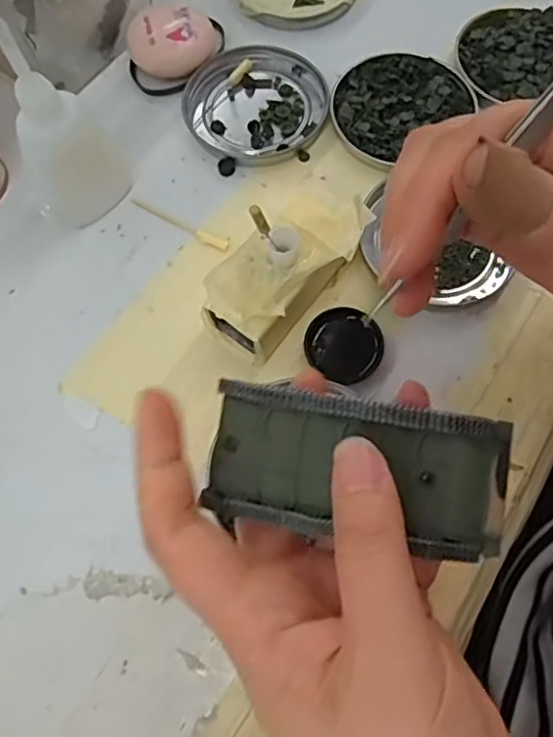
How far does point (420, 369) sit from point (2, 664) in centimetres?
20.6

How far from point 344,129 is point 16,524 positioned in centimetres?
24.4

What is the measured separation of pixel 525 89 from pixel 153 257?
0.223 m

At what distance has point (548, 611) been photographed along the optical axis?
0.351m

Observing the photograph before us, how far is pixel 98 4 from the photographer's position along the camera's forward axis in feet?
1.051

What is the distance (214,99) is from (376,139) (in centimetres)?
9.8

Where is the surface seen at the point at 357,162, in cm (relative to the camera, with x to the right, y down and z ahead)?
(4.4, -11.2, 31.6)

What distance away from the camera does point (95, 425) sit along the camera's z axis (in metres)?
0.282

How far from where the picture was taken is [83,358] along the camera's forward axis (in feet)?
0.956

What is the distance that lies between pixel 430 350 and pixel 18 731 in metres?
0.222

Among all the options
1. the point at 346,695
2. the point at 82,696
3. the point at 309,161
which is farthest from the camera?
the point at 309,161

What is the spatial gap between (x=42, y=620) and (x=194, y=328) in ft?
0.439

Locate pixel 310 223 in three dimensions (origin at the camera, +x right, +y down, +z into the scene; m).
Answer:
(0.015, -0.066, 0.270)

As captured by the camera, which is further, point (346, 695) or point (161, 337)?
point (161, 337)

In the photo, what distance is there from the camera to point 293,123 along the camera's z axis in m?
0.325

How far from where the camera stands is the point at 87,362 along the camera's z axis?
29.0 centimetres

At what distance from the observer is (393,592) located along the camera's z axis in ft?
0.537

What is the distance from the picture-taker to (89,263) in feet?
1.007

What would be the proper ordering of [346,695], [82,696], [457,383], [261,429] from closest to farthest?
[346,695]
[261,429]
[82,696]
[457,383]

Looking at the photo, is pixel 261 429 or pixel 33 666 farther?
pixel 33 666

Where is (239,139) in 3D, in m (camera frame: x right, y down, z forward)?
(-0.020, -0.126, 0.325)

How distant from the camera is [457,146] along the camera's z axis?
164 mm
